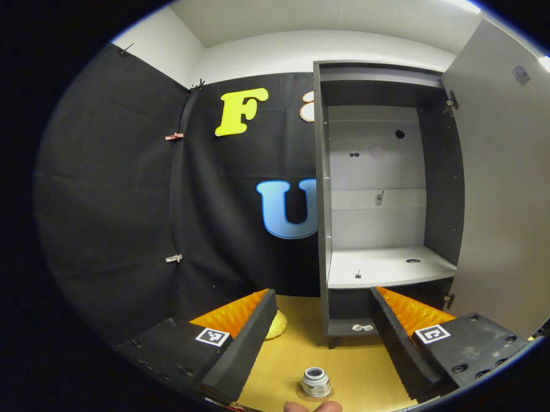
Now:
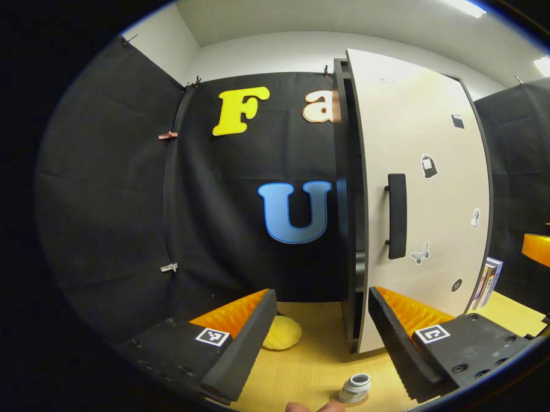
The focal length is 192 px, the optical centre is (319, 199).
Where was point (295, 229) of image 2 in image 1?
[291, 225]
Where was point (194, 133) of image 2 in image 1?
[198, 134]
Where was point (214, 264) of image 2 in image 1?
[216, 256]
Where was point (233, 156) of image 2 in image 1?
[234, 156]
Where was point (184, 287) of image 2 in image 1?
[187, 276]
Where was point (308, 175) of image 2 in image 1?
[304, 173]
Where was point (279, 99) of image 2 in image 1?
[277, 99]
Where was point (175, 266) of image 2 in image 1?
[180, 257]
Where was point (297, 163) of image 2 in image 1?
[293, 161]
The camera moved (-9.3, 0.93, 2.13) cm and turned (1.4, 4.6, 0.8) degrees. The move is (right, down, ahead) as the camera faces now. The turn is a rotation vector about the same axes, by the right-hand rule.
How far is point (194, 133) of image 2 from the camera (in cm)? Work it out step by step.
Same point in image 1: (198, 134)
Lens distortion: too large to triangulate
Depth ≈ 78.0 cm
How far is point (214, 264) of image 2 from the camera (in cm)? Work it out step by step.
Same point in image 1: (216, 256)
Lens distortion: too large to triangulate
Depth ≈ 79.6 cm
